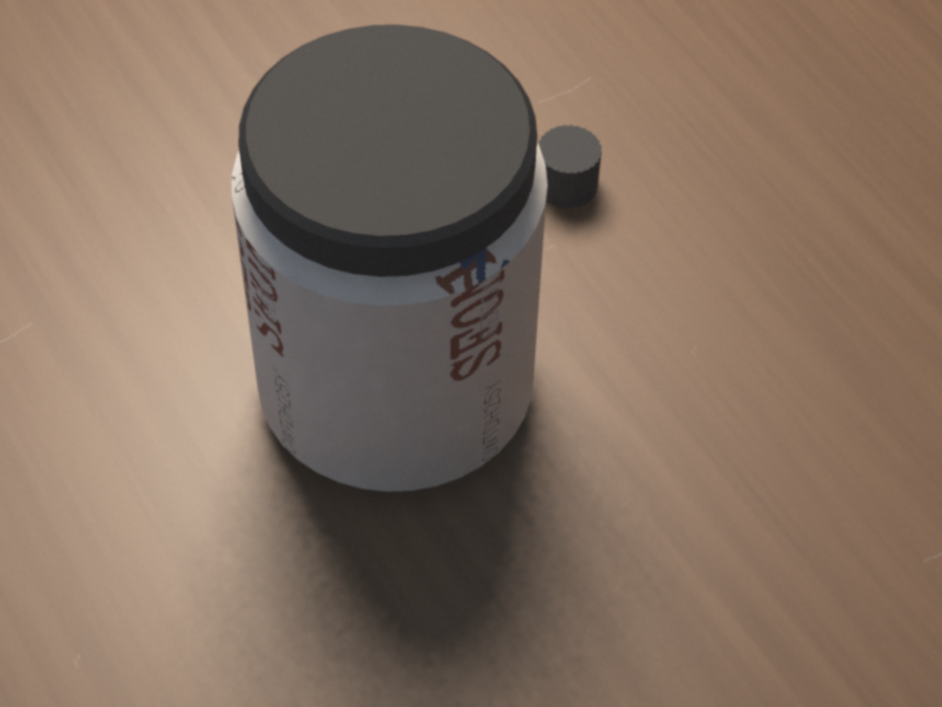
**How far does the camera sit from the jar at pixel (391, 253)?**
0.450 metres

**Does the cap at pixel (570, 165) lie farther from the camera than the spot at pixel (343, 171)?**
Yes

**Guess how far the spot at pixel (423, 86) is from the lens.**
0.475 metres

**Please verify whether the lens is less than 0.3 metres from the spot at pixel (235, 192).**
No

